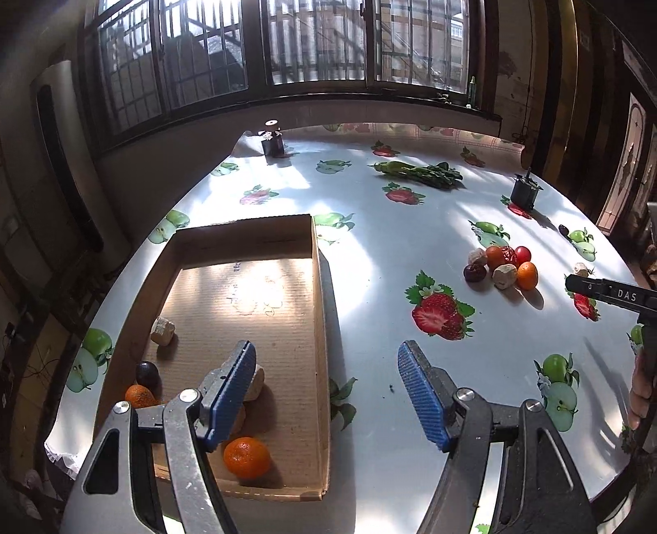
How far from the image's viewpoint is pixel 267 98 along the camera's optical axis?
109.3 centimetres

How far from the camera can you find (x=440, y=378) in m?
0.084

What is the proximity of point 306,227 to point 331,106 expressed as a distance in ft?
3.616

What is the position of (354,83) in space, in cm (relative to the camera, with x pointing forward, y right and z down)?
(108.4, 15.0, -106.5)

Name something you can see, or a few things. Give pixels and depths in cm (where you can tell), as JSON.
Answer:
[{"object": "cardboard tray", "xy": [321, 329], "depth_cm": 20.5}, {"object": "wood chair", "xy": [62, 325]}]

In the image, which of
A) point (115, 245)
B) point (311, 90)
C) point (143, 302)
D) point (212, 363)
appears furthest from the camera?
point (115, 245)

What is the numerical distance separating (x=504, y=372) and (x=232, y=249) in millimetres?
359

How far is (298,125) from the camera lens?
3.785 feet

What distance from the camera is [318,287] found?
0.234m

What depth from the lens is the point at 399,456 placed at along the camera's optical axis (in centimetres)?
15.2

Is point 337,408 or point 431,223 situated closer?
point 337,408

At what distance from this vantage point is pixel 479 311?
0.243m

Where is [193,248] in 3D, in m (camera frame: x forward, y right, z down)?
(0.331, -0.197, -0.041)

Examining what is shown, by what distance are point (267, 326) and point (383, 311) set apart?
118mm

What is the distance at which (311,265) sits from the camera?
0.302m

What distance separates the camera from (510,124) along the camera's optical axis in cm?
100.2

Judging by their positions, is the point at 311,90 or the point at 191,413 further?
the point at 311,90

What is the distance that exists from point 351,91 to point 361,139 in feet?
2.498
